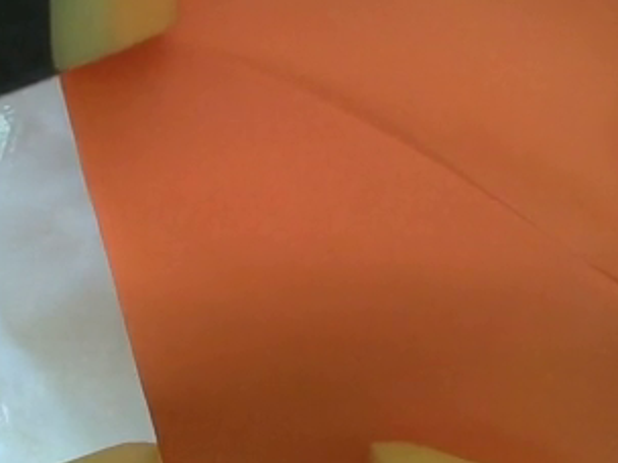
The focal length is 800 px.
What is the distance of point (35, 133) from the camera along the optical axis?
0.493 feet

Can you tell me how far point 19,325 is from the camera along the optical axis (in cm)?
14.8

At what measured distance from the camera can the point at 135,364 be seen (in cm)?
14.5

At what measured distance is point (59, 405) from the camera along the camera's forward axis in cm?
14.6

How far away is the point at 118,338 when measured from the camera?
0.146 metres
